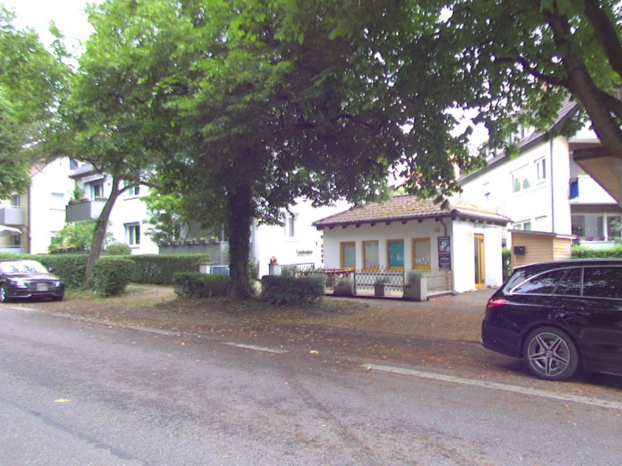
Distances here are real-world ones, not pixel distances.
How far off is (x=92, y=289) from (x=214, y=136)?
12.7 metres

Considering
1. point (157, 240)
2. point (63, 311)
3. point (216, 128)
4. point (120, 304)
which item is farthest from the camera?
point (157, 240)

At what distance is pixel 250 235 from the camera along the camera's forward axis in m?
15.1

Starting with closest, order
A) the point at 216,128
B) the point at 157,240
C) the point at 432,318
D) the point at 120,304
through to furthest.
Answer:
the point at 216,128
the point at 432,318
the point at 120,304
the point at 157,240

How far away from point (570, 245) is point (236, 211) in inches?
508

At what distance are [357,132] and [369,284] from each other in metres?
7.71

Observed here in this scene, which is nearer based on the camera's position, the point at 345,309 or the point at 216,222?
the point at 345,309

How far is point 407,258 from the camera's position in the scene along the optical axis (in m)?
19.9

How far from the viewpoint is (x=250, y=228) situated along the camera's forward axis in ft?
49.7

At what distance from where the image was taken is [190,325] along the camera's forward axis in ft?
39.6

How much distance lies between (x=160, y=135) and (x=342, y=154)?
492cm

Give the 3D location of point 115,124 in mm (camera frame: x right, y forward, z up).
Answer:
(-4228, 12223, 2296)

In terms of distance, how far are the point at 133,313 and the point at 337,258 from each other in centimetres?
919

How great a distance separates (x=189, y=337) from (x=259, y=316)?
3.06 meters

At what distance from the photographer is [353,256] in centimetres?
2190

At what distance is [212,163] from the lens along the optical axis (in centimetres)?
1151

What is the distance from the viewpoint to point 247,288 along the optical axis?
1498cm

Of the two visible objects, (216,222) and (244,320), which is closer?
(244,320)

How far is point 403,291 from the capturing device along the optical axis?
19280mm

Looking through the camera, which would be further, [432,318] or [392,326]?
[432,318]

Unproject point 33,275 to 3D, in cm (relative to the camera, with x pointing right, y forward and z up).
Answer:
(-940, 1931, -142)

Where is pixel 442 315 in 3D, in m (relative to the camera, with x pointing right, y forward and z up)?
(3.17, 12.74, -1.94)

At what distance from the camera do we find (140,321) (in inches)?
516
